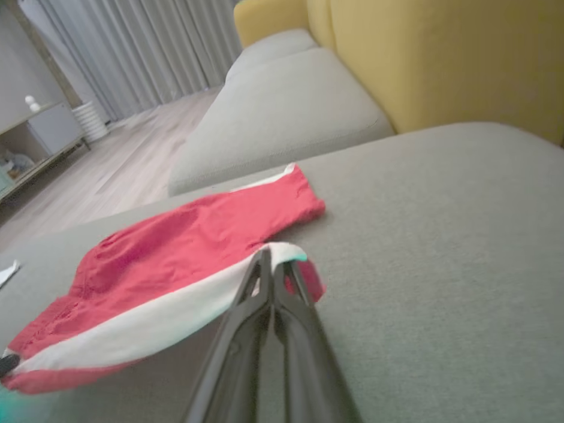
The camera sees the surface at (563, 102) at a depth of 56.6 cm.
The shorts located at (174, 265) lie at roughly 32.1 cm from the camera.
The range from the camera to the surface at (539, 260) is 25.1 cm.
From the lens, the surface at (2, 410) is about 27.3 cm away.
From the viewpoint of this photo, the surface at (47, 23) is 315.4 cm away.
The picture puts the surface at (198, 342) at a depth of 28.2 cm.
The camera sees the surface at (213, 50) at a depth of 340.8 cm.
